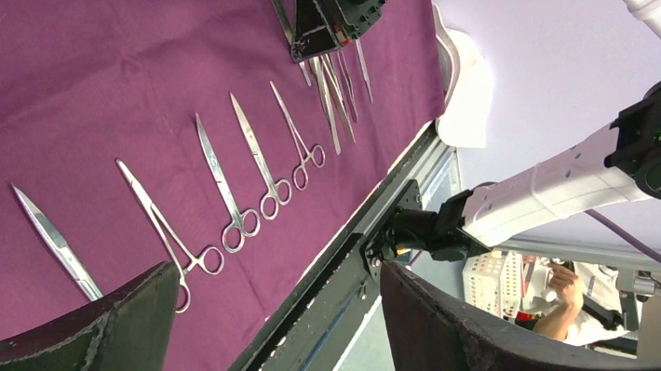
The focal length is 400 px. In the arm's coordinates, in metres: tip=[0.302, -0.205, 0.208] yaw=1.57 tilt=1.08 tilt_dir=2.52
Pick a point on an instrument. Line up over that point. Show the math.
Instrument: pixel (52, 238)
Spot straight below the gripper: (73, 230)
Gap right in the image ≈ -0.014 m
Gap up in the image ≈ -0.004 m
Image right, in the arm's axes = (cos(yaw), sin(yaw)) = (cos(1.57), sin(1.57)) = (0.001, 1.000)
Image up, in the arm's axes = (-sin(yaw), cos(yaw)) = (-1.000, 0.001)
Move = gap right × image right + gap up × image up = -0.014 × (0.001, 1.000) + (-0.004) × (-1.000, 0.001) = (0.004, -0.014) m
Target = tip + move = (0.302, -0.205) + (0.004, -0.014) = (0.306, -0.219) m
Distance to move = √(0.004² + (-0.014)²) = 0.015 m
Lined up to begin with (within 0.02 m)? 0.015 < 0.02, so yes
